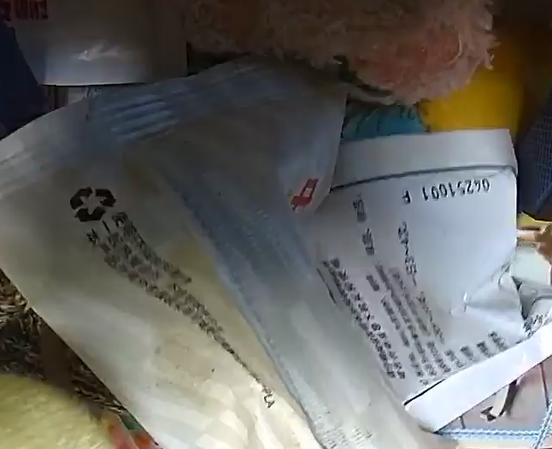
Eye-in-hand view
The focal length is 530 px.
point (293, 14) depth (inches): 3
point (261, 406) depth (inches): 3
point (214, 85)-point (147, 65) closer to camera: point (214, 85)
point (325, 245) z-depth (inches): 4
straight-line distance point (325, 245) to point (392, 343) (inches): 1
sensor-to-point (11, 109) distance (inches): 3
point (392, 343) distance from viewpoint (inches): 5
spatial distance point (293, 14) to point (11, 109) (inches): 2
